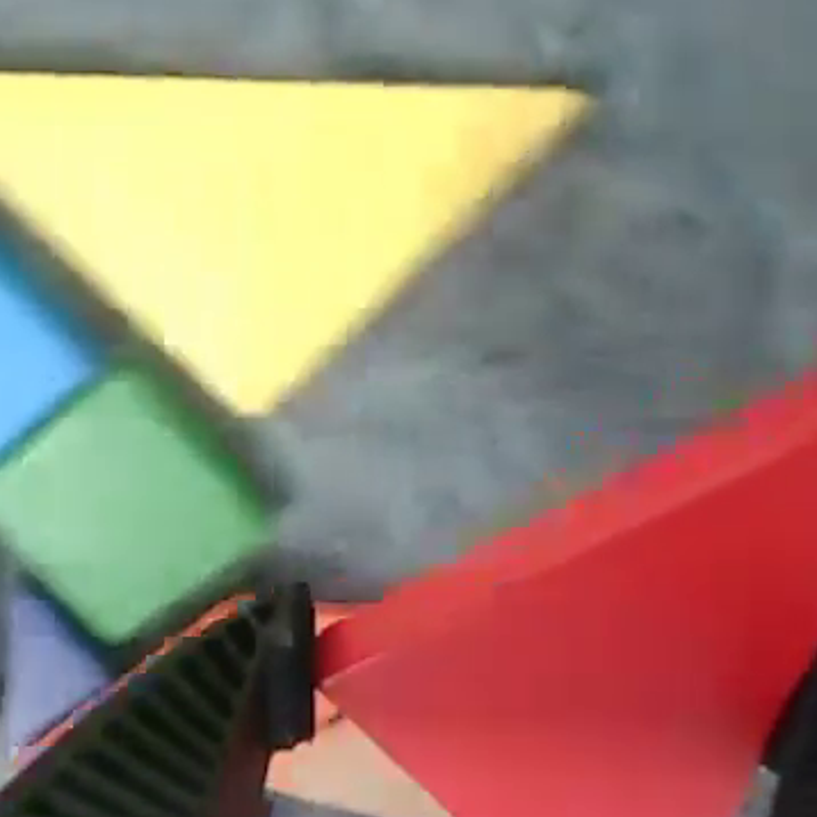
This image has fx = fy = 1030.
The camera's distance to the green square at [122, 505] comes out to 160 millimetres.
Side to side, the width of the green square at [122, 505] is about 37 millimetres.
